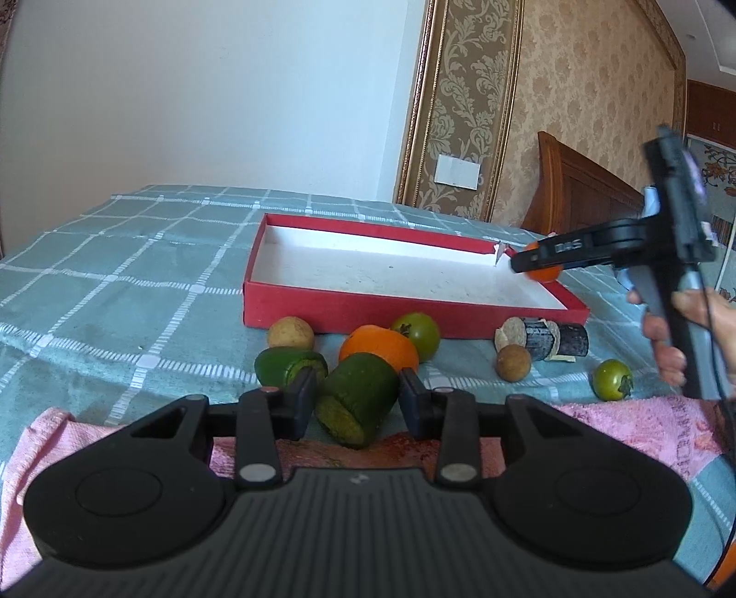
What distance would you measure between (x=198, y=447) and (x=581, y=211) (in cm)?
159.7

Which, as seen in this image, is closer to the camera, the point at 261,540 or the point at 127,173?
the point at 261,540

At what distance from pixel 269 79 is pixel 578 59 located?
1.350 m

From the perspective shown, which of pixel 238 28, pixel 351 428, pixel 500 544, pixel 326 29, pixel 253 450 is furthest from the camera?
pixel 326 29

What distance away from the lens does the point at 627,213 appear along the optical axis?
4.880 feet

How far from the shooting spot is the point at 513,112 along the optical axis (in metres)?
1.023

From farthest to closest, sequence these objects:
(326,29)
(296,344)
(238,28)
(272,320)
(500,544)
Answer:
(326,29) > (238,28) > (272,320) > (296,344) > (500,544)

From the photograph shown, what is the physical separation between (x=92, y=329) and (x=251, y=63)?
0.818 meters

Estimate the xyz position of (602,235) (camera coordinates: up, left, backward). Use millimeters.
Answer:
(36, -159, -180)

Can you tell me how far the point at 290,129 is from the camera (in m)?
0.837

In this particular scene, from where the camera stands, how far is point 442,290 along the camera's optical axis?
339mm

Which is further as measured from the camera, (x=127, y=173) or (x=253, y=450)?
(x=127, y=173)

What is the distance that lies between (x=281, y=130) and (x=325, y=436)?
0.860m

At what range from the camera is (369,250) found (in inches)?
15.71

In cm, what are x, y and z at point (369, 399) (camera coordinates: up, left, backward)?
(-4.3, -0.4, -13.1)

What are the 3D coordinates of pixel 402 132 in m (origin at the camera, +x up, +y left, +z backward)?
(0.440, -0.122, -0.879)

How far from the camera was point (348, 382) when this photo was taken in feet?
0.439

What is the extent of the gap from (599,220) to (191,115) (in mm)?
1711

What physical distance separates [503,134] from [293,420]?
117.7 centimetres

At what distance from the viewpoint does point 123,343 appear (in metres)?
0.180

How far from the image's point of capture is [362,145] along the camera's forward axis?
930mm

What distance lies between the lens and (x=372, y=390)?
0.134 metres

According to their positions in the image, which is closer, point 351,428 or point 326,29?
point 351,428
